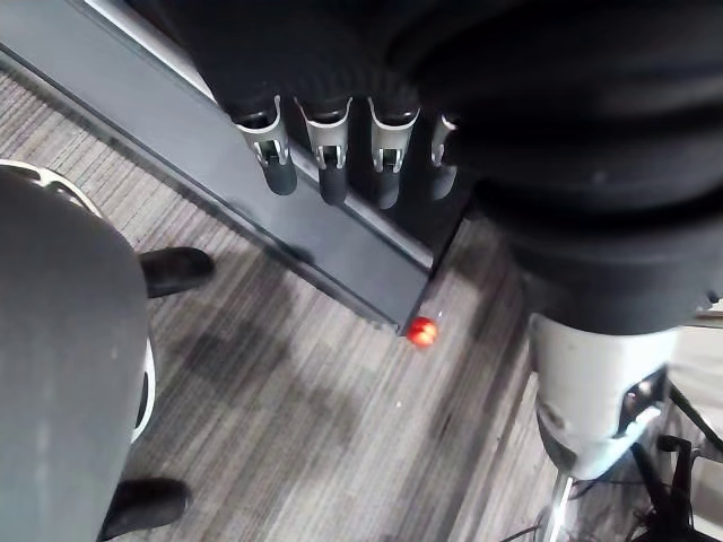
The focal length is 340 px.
Q: What distance separates the surface at (x=245, y=473) from the camera (inches)? No need to be exact. Number only.
A: 23
Q: What distance separates the surface at (x=197, y=113) from the camera (inches)? No need to be exact. Number only.
A: 18
Q: What distance separates the surface at (x=107, y=160) from the camera (inches)? No need to be exact. Number only.
A: 20
Q: What distance separates the surface at (x=436, y=483) from the camera (inches)? No need to be exact. Number only.
A: 30
Q: What distance separates the surface at (x=295, y=351) from the camera (inches)? No need to be exact. Number only.
A: 25
Q: What distance separates the surface at (x=436, y=180) from the camera (inches)? No need to be exact. Number only.
A: 6
Q: Please compute the straight-line distance between the surface at (x=197, y=113) and the surface at (x=418, y=255). (in inches) No need to be exact. Number only.
A: 15
Q: Need depth of the surface at (x=418, y=255) from the camera. (in inches) No need to be exact. Number only.
A: 23
